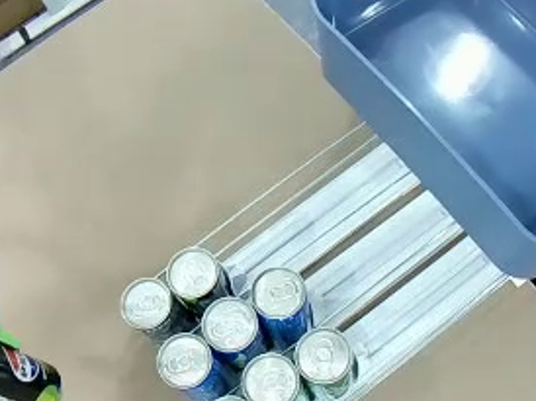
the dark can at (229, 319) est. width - 0.050 m.
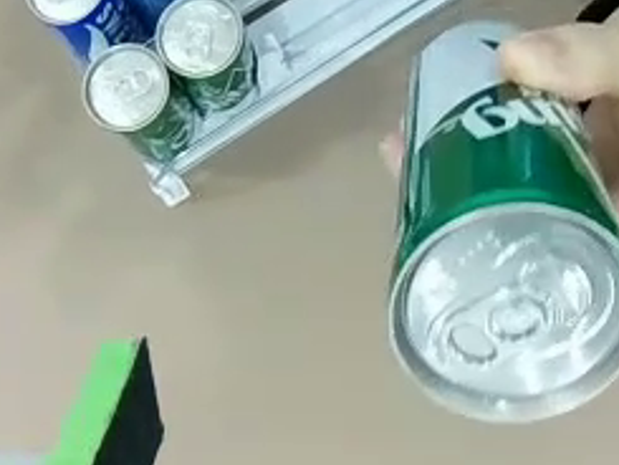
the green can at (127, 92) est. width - 0.046 m.
